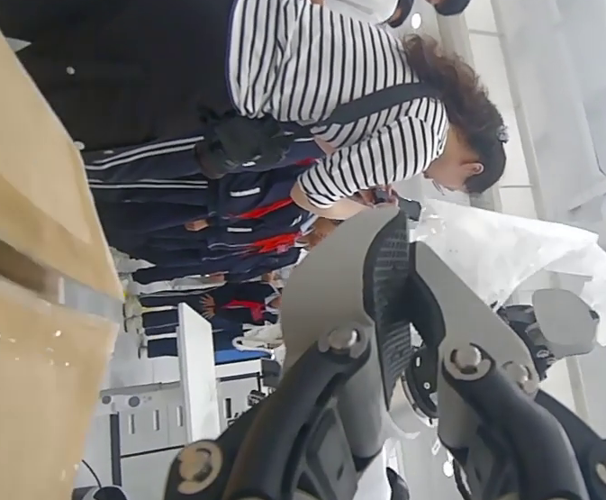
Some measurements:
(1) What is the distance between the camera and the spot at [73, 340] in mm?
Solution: Roughly 256 mm from the viewpoint.
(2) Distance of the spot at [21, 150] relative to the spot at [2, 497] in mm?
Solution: They're about 146 mm apart.
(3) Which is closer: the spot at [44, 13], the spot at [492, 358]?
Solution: It looks like the spot at [492, 358] is nearer.
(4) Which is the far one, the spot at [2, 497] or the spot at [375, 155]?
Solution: The spot at [375, 155] is more distant.
